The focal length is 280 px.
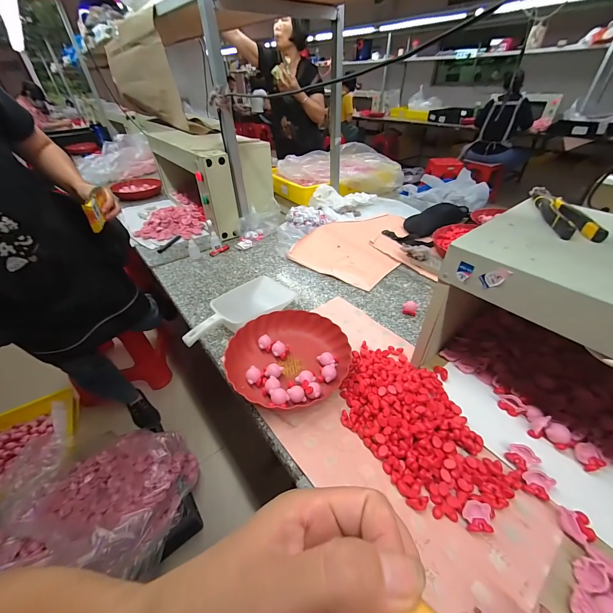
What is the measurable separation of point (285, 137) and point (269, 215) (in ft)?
3.618

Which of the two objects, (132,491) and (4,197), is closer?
(4,197)

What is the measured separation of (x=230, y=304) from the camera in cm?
68.1

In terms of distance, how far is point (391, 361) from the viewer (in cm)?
56.4

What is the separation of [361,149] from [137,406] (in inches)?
70.16

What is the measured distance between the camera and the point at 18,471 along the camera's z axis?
0.910m

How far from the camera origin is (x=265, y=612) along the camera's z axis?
91 mm

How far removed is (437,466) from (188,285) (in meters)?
0.743

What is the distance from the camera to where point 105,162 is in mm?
1577

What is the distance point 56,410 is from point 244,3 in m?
1.658

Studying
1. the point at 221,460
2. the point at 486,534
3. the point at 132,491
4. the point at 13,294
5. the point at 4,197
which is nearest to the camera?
the point at 486,534

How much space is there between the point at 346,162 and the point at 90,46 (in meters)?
1.707

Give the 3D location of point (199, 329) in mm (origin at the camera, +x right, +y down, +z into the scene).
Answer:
(-233, 50, 605)

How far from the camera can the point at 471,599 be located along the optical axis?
1.035 feet

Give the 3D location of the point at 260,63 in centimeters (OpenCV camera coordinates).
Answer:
(-27.5, -144.1, 163.8)

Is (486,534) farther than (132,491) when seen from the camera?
No

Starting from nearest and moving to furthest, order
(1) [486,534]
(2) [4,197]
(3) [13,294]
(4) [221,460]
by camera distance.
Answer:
1. (1) [486,534]
2. (2) [4,197]
3. (3) [13,294]
4. (4) [221,460]

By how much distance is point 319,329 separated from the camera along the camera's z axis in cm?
61.6

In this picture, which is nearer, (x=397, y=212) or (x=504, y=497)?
(x=504, y=497)

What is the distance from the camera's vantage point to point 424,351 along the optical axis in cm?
53.2

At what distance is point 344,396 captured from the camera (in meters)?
0.514

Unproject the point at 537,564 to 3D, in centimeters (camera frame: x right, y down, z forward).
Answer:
(27.8, 31.1, 33.3)

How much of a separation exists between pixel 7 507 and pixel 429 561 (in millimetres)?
1194
